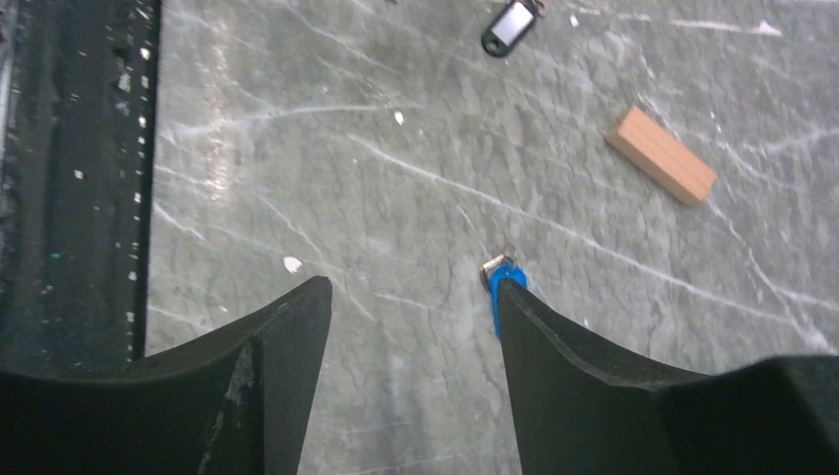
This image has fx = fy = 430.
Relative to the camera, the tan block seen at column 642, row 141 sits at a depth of 28 cm.
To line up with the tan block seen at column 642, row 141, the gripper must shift right.
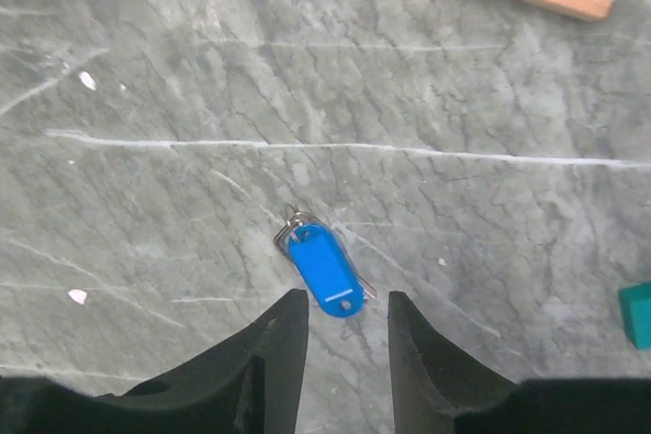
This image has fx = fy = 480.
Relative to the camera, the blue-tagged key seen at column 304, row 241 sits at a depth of 21 cm.
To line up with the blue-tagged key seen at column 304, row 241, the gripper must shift left.
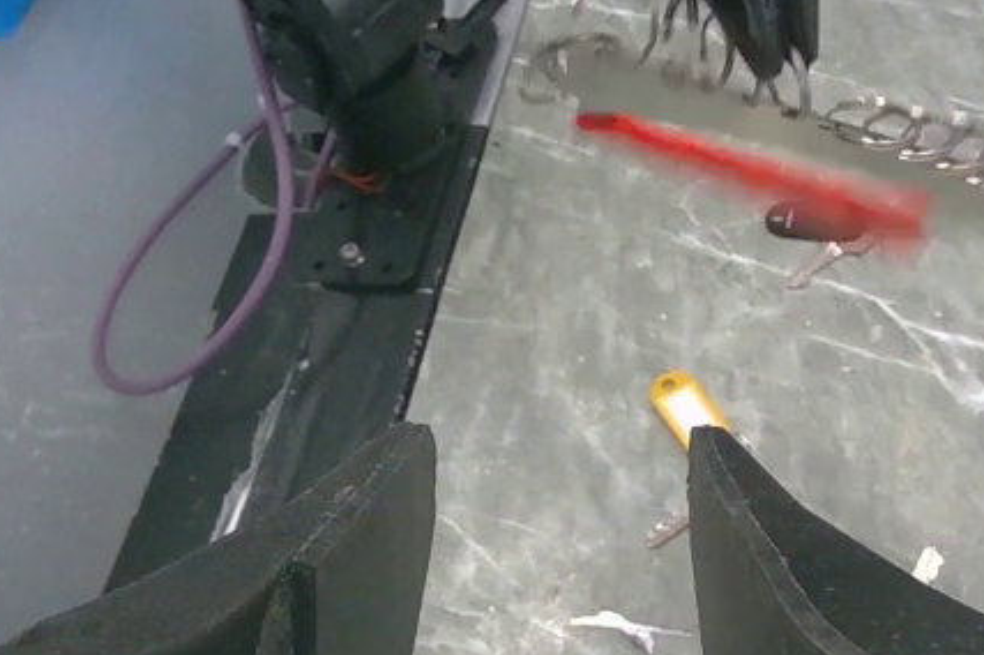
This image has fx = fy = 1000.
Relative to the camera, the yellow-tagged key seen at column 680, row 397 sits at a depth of 45 cm.
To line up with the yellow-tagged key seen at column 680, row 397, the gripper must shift right.
